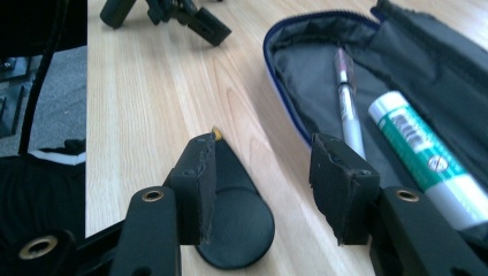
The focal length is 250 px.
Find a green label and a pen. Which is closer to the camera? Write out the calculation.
Green label: pixel (433, 165), depth ≈ 15.0 cm
Pen: pixel (351, 127), depth ≈ 17.9 cm
Compare the depths: 15.0 < 17.9
Closer to the camera: green label
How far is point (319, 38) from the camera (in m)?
0.251
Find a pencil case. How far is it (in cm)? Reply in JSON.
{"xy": [413, 58], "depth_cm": 20.6}
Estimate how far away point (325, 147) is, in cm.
8.9
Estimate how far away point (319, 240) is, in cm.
15.5
